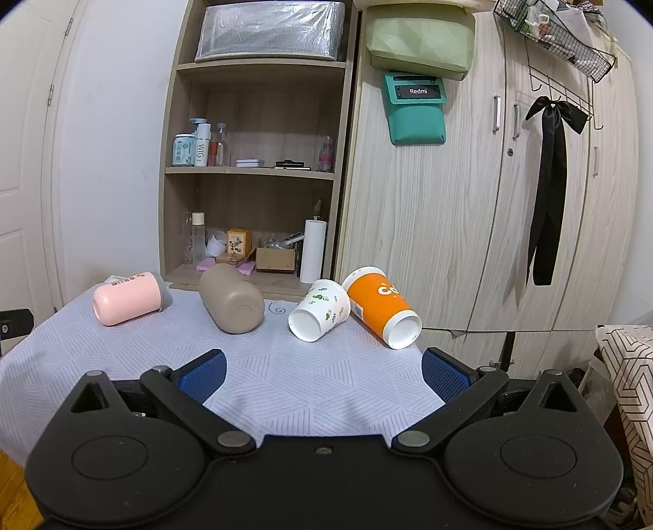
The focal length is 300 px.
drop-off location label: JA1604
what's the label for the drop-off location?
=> JA1604
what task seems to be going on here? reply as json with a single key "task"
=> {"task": "handling cups and bottles lying on a table with a gripper"}
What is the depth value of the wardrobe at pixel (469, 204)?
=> about 677 millimeters
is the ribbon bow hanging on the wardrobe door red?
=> no, it's black
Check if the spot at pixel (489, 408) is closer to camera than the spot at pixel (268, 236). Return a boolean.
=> true
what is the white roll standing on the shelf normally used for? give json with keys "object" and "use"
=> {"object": "paper towel roll", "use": "wiping up spills and cleaning surfaces"}
